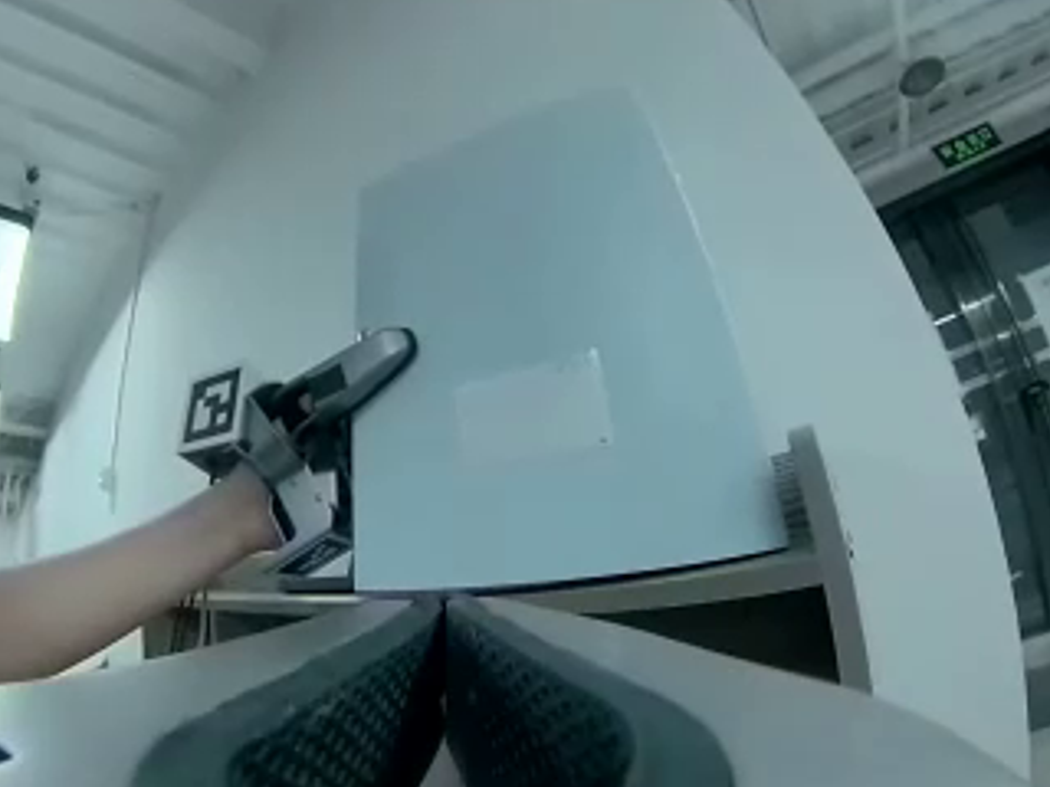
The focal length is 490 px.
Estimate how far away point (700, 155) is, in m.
0.37
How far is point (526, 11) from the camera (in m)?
0.57
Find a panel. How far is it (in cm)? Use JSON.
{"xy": [552, 352], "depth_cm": 30.4}
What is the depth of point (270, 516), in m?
0.33
